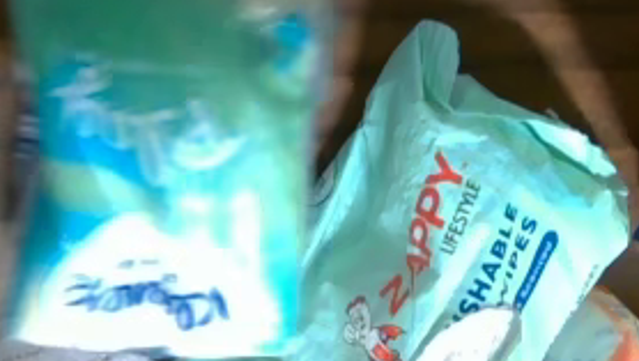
Determine whether the surface at <106, 88> is positioned farther from the camera than the surface at <313, 173>.
A) No
B) Yes
-> A)
Give me the difference in range between the surface at <334, 334> and the surface at <166, 247>, the first being farther.
-> 27 millimetres
depth from camera for the surface at <378, 127>
A) 69 millimetres
B) 33 millimetres
C) 143 millimetres
D) 297 millimetres
-> C)
